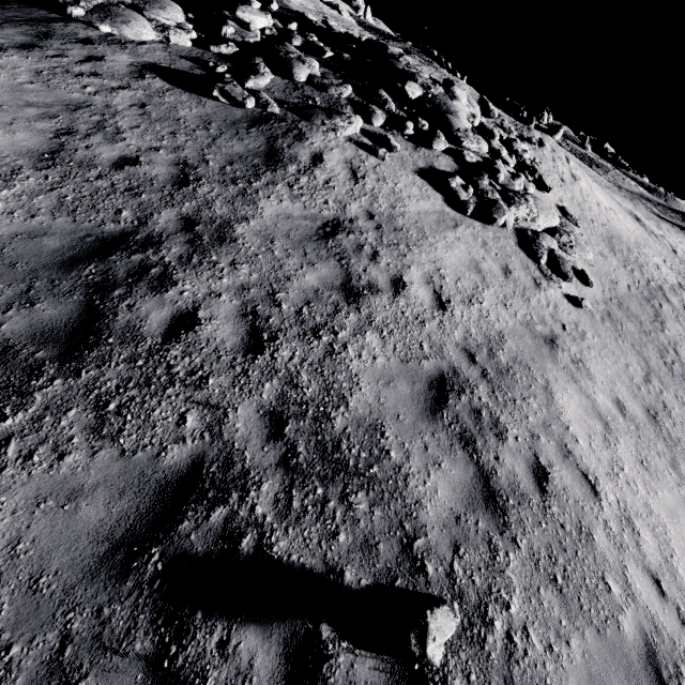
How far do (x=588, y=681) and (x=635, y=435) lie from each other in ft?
17.7

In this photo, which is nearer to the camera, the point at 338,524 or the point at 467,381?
the point at 338,524

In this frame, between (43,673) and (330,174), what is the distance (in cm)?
918

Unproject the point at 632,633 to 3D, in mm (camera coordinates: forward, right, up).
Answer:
(4172, 3527, -3540)

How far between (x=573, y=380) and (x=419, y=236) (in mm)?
4826

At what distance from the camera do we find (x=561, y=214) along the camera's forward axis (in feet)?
44.0

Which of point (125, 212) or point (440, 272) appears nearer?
point (125, 212)

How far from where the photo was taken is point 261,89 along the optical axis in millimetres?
9844

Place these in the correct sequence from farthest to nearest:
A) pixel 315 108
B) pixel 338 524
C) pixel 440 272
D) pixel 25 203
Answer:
pixel 315 108 → pixel 440 272 → pixel 25 203 → pixel 338 524

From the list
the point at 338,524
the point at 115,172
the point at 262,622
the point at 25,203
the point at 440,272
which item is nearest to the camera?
the point at 262,622

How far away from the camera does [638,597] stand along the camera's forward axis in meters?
4.56

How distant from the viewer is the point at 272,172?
780 cm

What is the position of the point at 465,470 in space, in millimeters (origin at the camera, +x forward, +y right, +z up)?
(4883, 1747, -1823)

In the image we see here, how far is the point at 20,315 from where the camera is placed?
434 centimetres

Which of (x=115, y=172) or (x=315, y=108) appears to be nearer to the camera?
(x=115, y=172)

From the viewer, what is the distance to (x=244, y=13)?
11.4m

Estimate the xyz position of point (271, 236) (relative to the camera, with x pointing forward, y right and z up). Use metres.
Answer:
(6.68, -1.39, 2.08)

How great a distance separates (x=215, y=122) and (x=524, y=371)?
9.16 m

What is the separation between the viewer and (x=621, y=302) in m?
11.7

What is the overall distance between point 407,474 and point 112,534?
329 centimetres

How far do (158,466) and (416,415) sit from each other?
349 cm

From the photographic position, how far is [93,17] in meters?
9.16

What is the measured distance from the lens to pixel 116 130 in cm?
711
